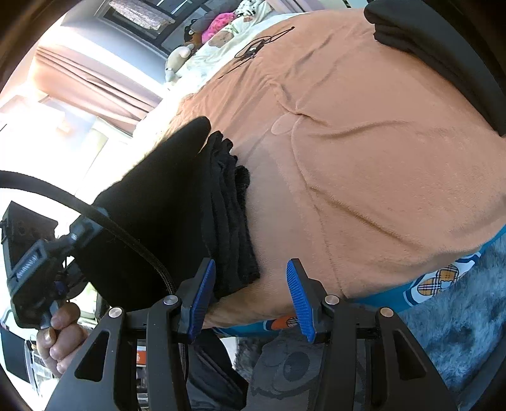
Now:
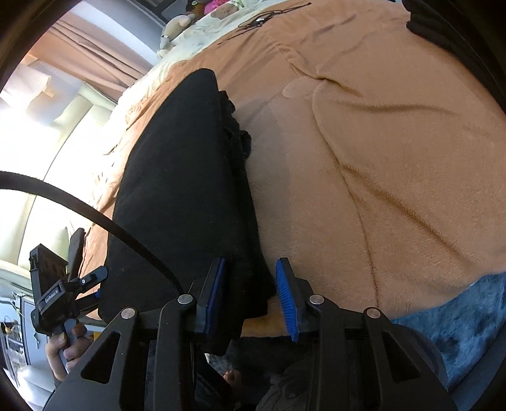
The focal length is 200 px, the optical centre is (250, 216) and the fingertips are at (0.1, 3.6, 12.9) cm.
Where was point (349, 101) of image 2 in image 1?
[318, 132]
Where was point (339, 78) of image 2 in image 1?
[312, 112]
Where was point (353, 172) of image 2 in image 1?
[316, 191]
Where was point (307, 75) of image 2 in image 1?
[289, 111]
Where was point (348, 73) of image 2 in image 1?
[320, 105]
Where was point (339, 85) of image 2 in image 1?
[312, 119]
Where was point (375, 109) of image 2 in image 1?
[338, 135]
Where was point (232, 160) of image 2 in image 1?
[222, 185]
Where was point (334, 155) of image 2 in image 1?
[304, 179]
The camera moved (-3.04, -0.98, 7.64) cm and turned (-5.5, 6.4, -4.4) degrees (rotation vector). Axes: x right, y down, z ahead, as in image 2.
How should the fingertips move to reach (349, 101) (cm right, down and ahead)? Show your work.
Same point in image 1: (318, 132)
Lens distortion: too large to triangulate
Depth by eye: about 16.7 cm
Right of the camera: about 10.6 cm
Down from the camera: about -12.3 cm
From the fingertips = (right, down, depth) - fingertips = (10.6, -12.3, 16.7) - (0.1, 3.6, 12.9) = (10.5, -15.9, 3.8) cm
Between the fingers? no
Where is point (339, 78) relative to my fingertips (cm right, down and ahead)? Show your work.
Same point in image 1: (312, 112)
Lens distortion: too large to triangulate
Depth by eye: about 18.3 cm
Right of the camera: about 11.0 cm
Down from the camera: about -16.9 cm
From the fingertips = (right, down, depth) - fingertips = (11.0, -16.9, 18.3) - (0.1, 3.6, 12.9) = (10.9, -20.5, 5.4) cm
Between the fingers? no
